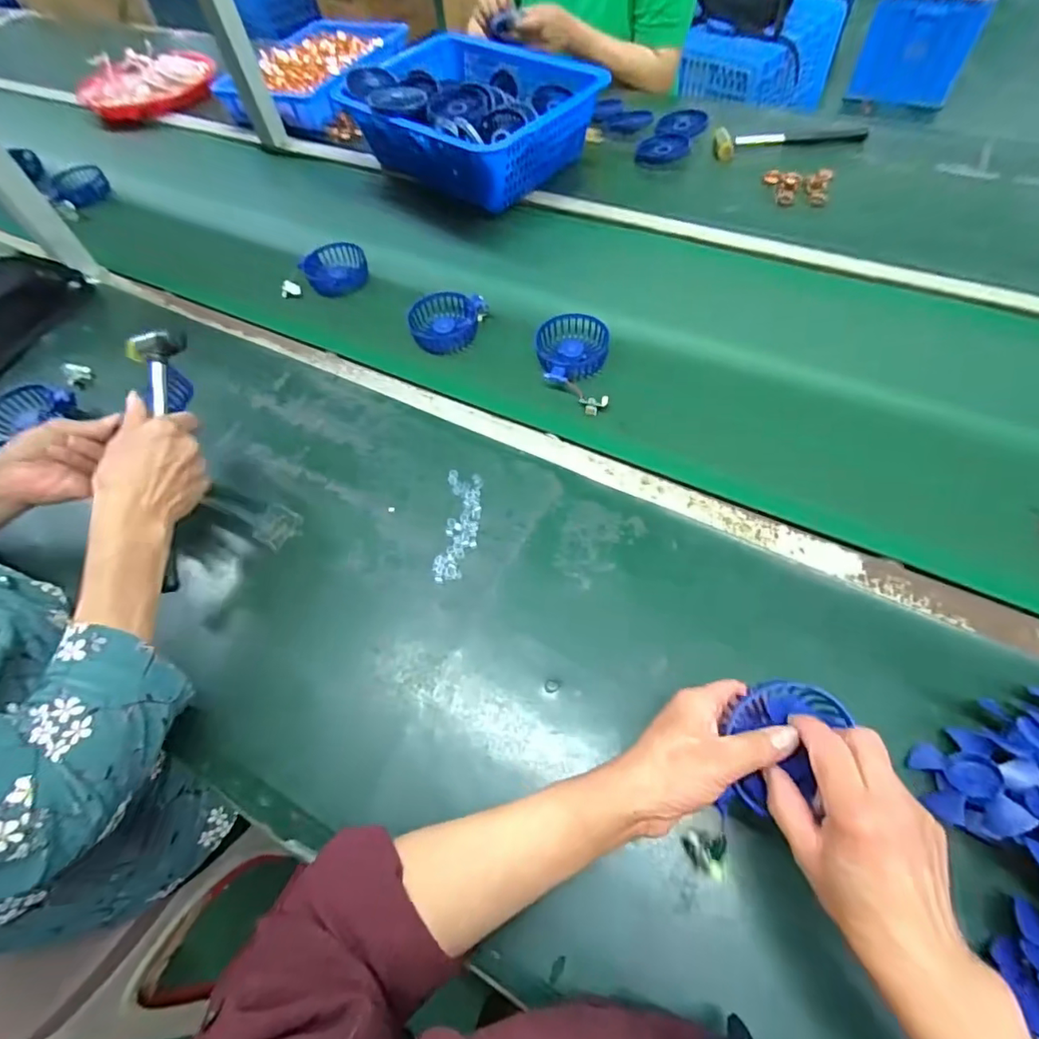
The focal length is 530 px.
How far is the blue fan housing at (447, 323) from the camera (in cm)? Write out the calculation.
Edges: (407, 314), (487, 314)
True size across the view ≈ 10.4 cm
Apparent size = 487 − 407 = 80 px
Depth = focal length × true size ÷ apparent size = 530 × 10.4 ÷ 80 = 68.9 cm
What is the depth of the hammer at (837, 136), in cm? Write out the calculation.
Edges: (712, 140), (866, 140)
True size across the view ≈ 25.0 cm
Apparent size = 866 − 712 = 154 px
Depth = focal length × true size ÷ apparent size = 530 × 25.0 ÷ 154 = 86.0 cm
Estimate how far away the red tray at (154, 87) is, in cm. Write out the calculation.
Edges: (77, 88), (210, 88)
True size across the view ≈ 27.5 cm
Apparent size = 210 − 77 = 133 px
Depth = focal length × true size ÷ apparent size = 530 × 27.5 ÷ 133 = 109.6 cm
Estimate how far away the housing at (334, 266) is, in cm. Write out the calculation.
Edges: (299, 269), (368, 269)
True size across the view ≈ 9.9 cm
Apparent size = 368 − 299 = 69 px
Depth = focal length × true size ÷ apparent size = 530 × 9.9 ÷ 69 = 76.0 cm
